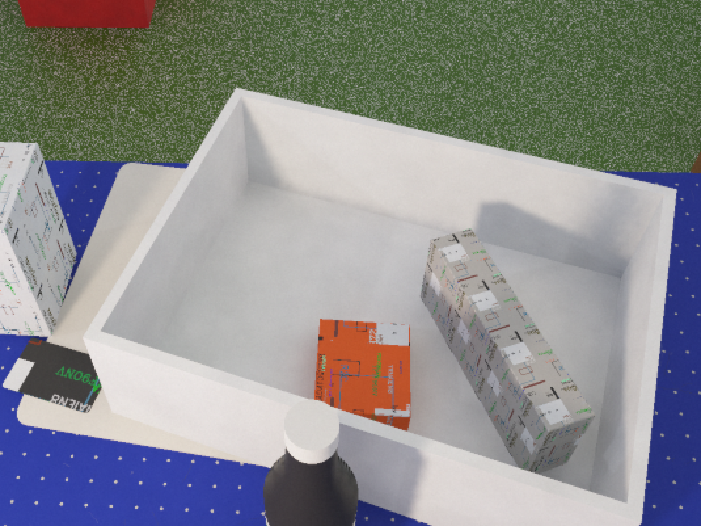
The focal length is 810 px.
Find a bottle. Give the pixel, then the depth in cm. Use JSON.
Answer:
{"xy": [311, 491], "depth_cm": 47.3}

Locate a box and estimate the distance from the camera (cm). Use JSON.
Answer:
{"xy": [12, 238], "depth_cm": 62.5}

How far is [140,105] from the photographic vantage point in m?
2.061

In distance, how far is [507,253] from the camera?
81.0 cm

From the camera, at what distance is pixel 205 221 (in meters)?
0.758

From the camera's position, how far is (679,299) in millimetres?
792

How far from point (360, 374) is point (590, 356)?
20.9cm

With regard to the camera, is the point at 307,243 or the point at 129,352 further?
the point at 307,243

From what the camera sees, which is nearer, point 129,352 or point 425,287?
point 129,352

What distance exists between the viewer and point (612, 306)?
30.62 inches

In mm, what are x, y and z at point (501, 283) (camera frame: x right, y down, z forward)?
(122, 17, 681)

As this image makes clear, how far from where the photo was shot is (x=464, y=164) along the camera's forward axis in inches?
29.37

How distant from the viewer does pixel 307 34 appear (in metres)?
2.261

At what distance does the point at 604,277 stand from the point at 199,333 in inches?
15.18

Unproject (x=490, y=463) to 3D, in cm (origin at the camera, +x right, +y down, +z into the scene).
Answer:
(9.2, 13.2, 55.0)

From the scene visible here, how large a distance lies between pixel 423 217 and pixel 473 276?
14.6 centimetres

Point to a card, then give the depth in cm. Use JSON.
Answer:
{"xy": [55, 375], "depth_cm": 70.5}

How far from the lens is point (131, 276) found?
0.629m

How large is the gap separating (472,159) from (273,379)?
0.264 m

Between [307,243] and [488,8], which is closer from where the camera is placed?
[307,243]
